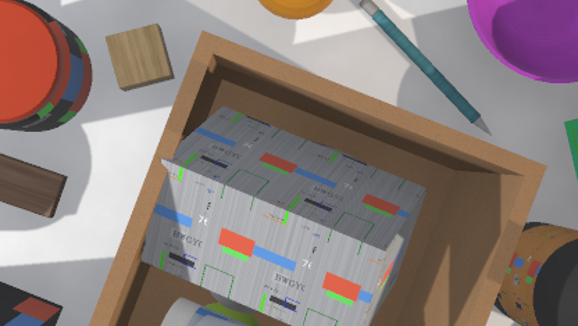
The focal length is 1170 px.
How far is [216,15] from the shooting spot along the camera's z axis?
847 mm

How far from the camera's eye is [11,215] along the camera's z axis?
84.3 cm

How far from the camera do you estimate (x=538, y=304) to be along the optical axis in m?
0.692

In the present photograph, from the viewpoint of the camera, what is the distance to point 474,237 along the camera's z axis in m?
0.700

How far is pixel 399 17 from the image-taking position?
85.1 centimetres

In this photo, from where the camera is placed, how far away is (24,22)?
2.352 ft
